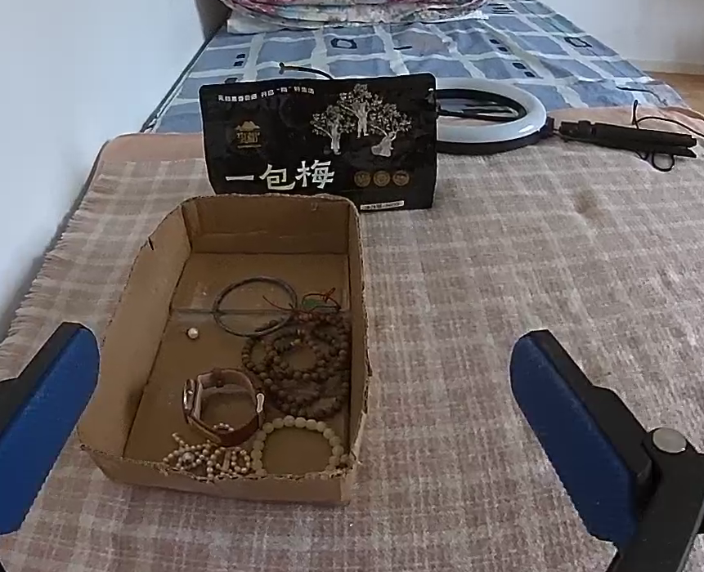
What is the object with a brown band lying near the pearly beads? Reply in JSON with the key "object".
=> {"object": "wristwatch"}
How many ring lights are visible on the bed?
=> There is one ring light.
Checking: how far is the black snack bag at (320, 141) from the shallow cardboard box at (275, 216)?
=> They're about 96 mm apart.
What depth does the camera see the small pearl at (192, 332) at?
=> Approximately 399 mm.
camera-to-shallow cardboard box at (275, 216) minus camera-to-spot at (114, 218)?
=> Just about -79 mm.
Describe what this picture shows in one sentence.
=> An open cardboard box holding beaded bracelets, a bangle and a watch sits on a checked blanket on a bed, with a black printed bag standing behind it and blue-padded gripper jaws on either side.
